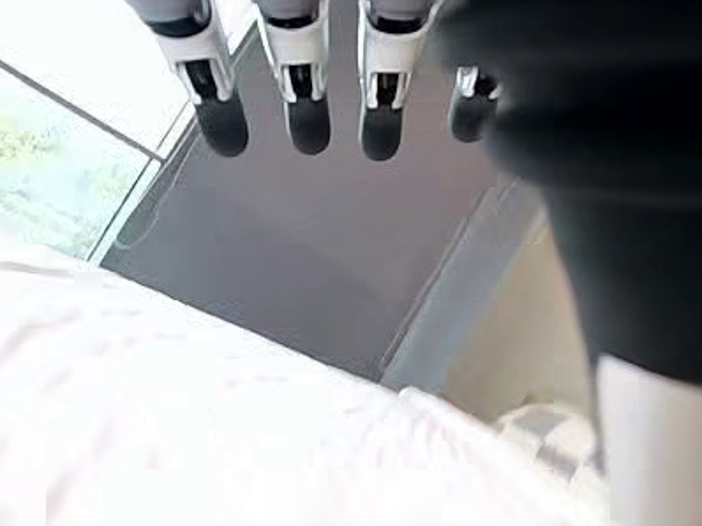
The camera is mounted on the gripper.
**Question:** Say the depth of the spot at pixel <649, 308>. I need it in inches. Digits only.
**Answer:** 2.5

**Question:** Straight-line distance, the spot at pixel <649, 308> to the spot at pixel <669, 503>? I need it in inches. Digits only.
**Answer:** 1.2

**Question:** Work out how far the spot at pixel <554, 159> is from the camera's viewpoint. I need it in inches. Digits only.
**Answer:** 2.4

